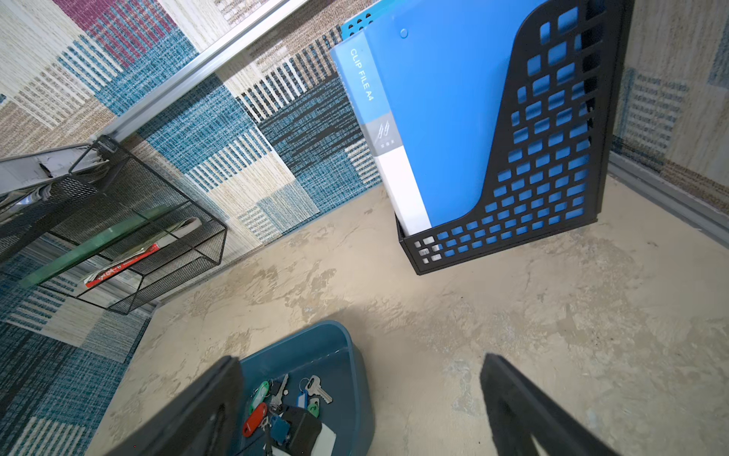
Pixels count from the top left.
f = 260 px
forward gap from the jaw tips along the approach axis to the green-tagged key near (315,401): 17cm
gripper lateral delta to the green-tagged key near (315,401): left 7cm
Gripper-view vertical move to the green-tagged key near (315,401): down
